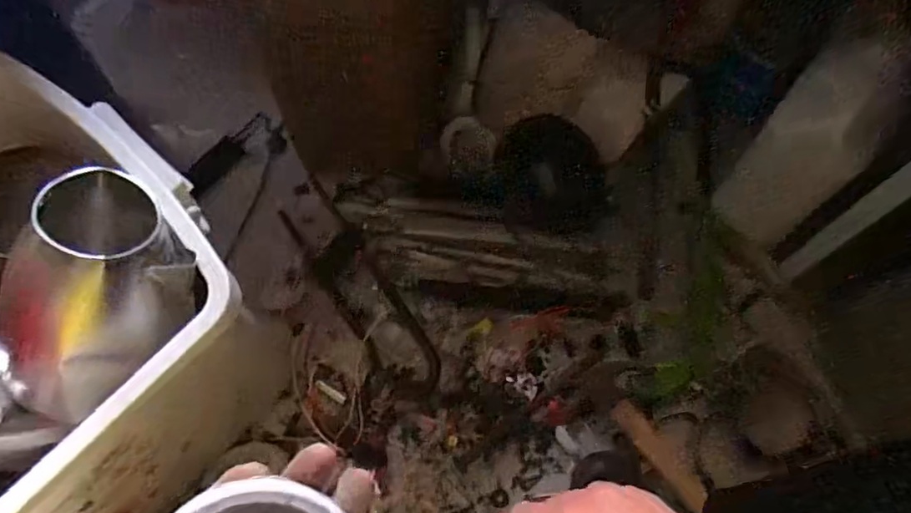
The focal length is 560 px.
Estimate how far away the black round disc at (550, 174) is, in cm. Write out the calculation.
Opposite edges: (550, 114), (550, 232)
Physical size ≈ 15.9 cm
Apparent size = 232 - 114 = 118 px
Depth = focal length · physical size / apparent size = 560 · 15.9 / 118 = 75.5 cm
